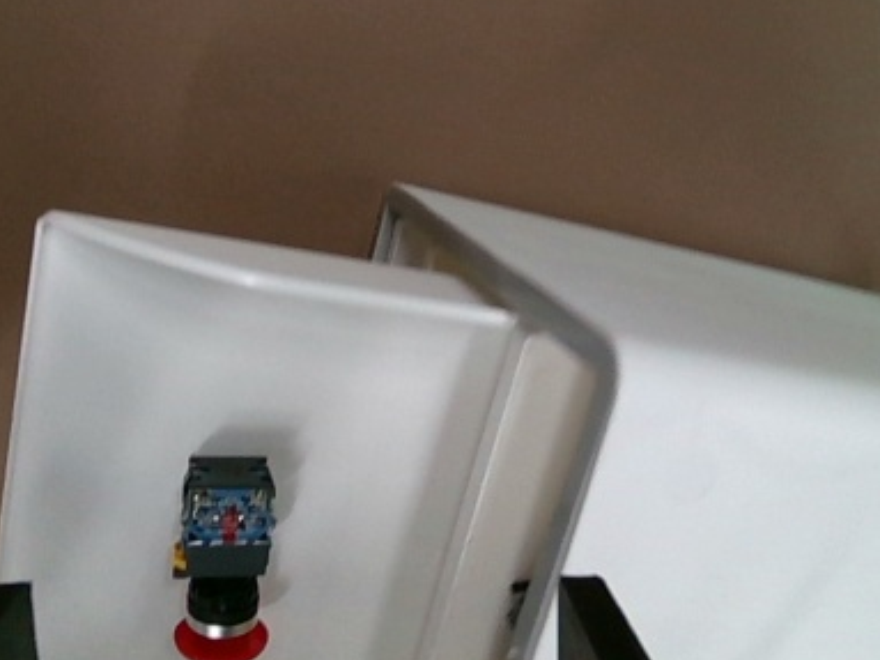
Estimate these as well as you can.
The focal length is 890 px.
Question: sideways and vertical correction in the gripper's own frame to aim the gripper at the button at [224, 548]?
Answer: left by 3.8 cm, down by 6.9 cm

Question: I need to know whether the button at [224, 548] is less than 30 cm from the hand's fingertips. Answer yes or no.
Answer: yes

